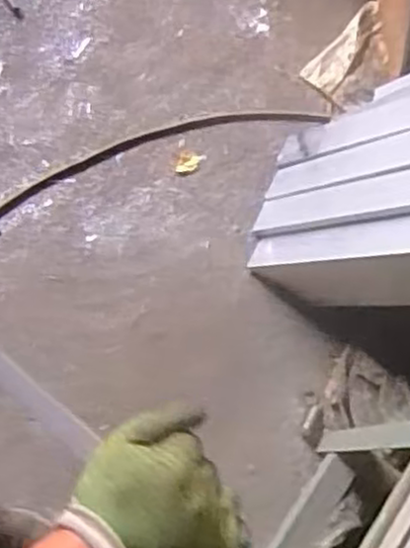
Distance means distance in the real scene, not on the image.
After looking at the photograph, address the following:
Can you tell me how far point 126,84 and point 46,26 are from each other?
22.8 cm

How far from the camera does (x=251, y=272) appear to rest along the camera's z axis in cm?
148.2

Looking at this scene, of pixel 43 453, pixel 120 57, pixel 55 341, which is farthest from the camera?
pixel 120 57

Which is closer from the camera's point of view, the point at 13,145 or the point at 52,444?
the point at 52,444

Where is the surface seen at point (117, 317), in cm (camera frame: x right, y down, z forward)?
(-17.4, 8.3, 145.2)

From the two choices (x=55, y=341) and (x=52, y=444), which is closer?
(x=52, y=444)

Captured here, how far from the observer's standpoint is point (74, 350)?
4.697 ft

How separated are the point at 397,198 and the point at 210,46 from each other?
628 millimetres

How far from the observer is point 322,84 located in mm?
1575

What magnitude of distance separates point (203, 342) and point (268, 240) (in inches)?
9.31

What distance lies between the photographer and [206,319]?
1471 mm

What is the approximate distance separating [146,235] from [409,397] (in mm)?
567

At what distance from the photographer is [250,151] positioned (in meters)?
1.53

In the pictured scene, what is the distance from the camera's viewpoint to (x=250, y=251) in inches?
58.51

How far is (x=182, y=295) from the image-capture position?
1469mm

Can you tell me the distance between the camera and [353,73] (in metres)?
1.60

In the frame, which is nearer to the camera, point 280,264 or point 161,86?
point 280,264

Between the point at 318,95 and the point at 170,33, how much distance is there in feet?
1.16

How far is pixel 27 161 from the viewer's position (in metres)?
1.49

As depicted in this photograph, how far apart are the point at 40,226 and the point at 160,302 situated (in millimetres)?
289

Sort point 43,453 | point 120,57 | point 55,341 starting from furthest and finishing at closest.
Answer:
point 120,57 → point 55,341 → point 43,453

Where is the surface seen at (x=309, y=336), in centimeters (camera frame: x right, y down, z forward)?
(19.9, 11.7, 148.3)

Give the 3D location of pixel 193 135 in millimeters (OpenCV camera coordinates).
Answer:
(-25, -296, 1543)
